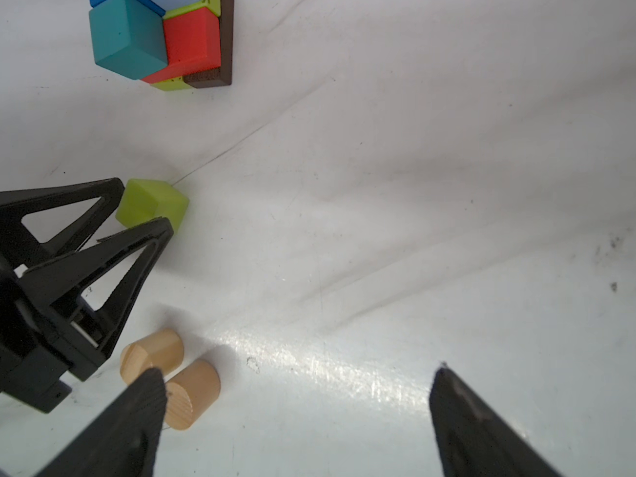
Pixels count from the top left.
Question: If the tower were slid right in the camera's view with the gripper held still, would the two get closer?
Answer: yes

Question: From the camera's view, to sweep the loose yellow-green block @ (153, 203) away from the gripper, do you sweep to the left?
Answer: yes

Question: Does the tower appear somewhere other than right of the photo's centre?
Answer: yes

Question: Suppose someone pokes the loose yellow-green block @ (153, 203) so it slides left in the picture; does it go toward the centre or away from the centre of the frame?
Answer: away from the centre

